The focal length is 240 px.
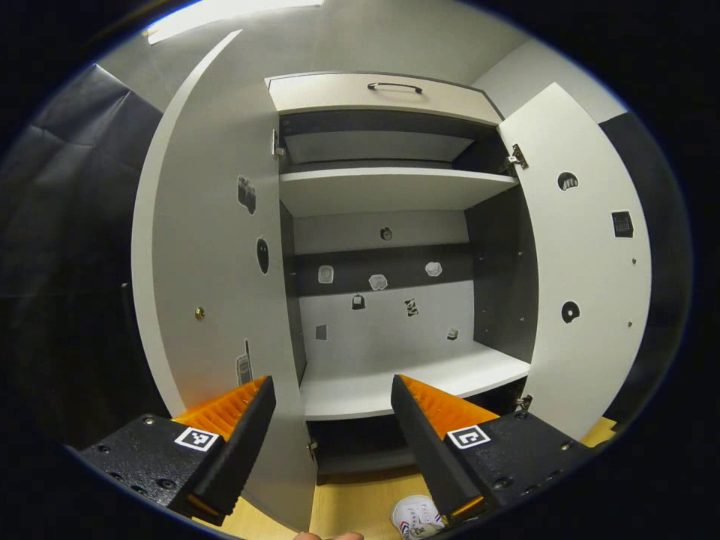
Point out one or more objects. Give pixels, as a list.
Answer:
- handle (392,88)

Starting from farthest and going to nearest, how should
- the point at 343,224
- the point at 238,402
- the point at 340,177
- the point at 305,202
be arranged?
the point at 343,224 > the point at 305,202 > the point at 340,177 > the point at 238,402

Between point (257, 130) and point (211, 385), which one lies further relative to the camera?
point (257, 130)

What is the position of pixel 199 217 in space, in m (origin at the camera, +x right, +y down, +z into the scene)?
(-0.090, -0.034, 0.110)

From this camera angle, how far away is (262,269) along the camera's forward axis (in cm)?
22.3

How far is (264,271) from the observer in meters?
0.228

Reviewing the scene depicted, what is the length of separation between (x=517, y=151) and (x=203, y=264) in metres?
0.549

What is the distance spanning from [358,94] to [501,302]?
23.93 inches

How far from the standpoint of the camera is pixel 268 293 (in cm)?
23.5

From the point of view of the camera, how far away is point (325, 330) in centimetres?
60.1

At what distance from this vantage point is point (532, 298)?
397 mm

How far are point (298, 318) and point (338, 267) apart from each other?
174 millimetres

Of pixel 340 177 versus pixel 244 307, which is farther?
pixel 340 177

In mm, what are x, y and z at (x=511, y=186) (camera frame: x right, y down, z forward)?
(330, -199, 407)

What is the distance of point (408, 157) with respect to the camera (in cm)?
61.5

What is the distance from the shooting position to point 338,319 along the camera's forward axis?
603 millimetres

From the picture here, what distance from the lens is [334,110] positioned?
35.7 cm

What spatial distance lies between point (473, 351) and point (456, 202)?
0.436m
